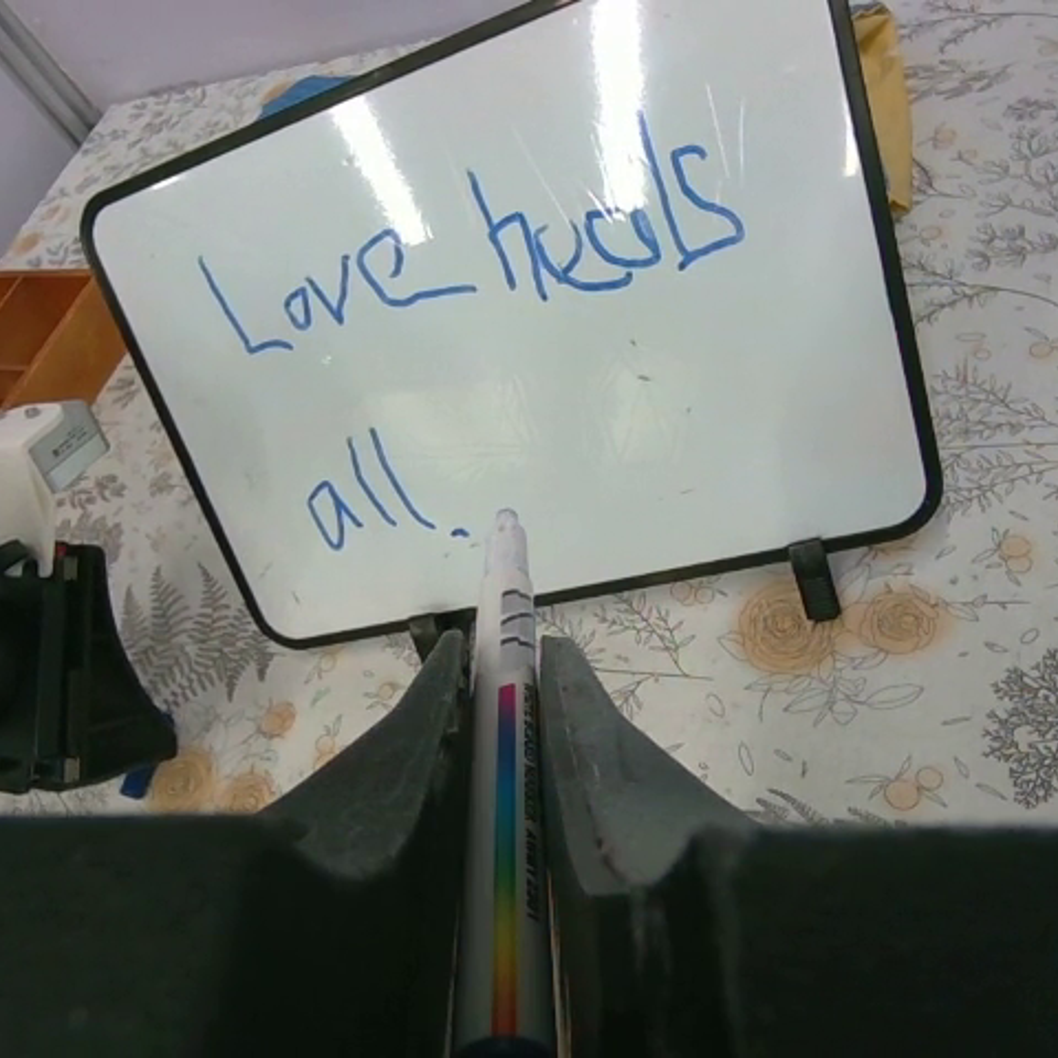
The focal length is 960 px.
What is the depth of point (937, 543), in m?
0.373
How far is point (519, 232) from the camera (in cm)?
33.8
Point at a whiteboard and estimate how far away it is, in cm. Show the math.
Pixel: (510, 285)
Endpoints: (147, 381), (891, 238)
Apparent size = sqrt((891 - 147)^2 + (381 - 238)^2) = 758 px
Real size ≈ 29.6 cm
Depth = focal length * real size / apparent size = 960 * 29.6 / 758 = 37.5 cm
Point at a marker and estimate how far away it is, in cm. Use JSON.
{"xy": [503, 981], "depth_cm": 8.4}
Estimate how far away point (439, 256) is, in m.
0.349
